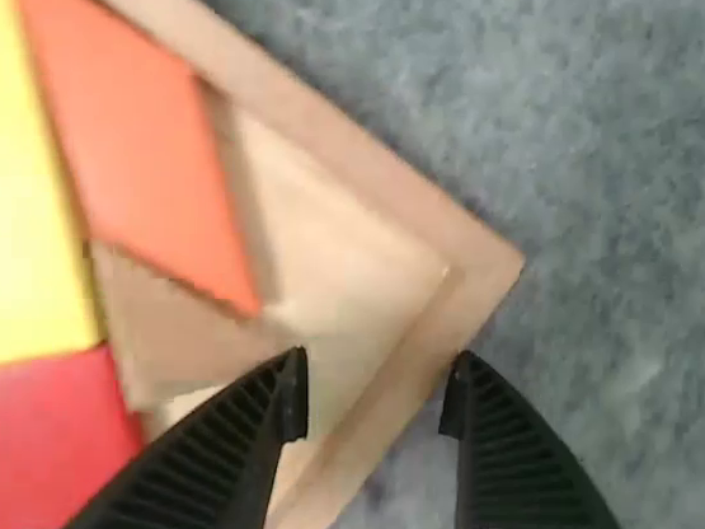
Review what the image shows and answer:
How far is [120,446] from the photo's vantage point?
13.2 cm

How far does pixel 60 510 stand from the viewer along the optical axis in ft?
0.434

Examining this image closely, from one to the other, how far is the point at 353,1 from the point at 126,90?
0.052 metres

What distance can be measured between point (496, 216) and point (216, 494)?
85 mm

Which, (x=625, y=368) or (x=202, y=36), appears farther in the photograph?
(x=625, y=368)

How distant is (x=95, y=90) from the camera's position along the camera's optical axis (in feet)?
0.401

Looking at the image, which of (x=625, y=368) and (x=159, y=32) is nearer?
(x=159, y=32)

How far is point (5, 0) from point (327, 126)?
70 mm

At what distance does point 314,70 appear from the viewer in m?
0.127

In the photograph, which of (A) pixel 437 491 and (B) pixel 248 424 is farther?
(A) pixel 437 491

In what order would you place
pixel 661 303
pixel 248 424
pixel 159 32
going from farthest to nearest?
pixel 661 303
pixel 159 32
pixel 248 424

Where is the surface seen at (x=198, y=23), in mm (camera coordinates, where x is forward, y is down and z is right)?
(123, -51, -33)

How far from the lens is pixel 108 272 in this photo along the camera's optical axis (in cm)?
12.7

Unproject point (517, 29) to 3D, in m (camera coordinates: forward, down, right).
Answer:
(0.129, -0.051, 0.036)

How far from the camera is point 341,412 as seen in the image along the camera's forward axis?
0.479 ft

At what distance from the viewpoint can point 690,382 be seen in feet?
0.489

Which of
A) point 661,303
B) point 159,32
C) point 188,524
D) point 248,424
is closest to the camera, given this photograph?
point 188,524

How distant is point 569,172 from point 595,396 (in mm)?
56

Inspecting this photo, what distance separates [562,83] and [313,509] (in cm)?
11.6

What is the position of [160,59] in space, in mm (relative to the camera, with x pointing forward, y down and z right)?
(122, -44, -41)

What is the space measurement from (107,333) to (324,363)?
52 millimetres

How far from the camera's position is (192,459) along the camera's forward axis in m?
0.092

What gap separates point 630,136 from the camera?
0.443ft
